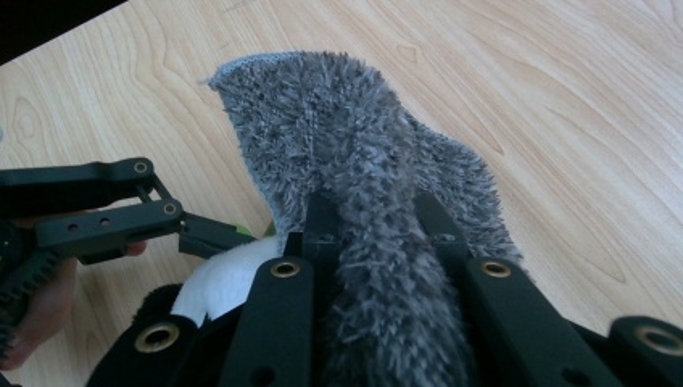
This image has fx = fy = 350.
Query: Between the spot at 582,255 and the spot at 240,174, which is further from where the shot was taken?
Result: The spot at 240,174.
Query: Checking: how far is the spot at 582,255 from the spot at 542,55?
Result: Approx. 14.4 centimetres.
Query: Find the depth of the spot at 542,55.
Result: Approx. 25.0 centimetres.
Query: How far does the spot at 53,160 lie from the point of view of this shot?
Result: Approx. 26.6 centimetres.
Query: I wonder if the spot at 456,173 is further away from the camera than the spot at 152,142.
Result: Nope.
Query: What's the camera depth reading for the spot at 492,291?
Result: Approx. 6.5 centimetres.
Query: I want to know how far the spot at 492,291 is from the spot at 152,142.
Result: Approx. 26.5 centimetres.
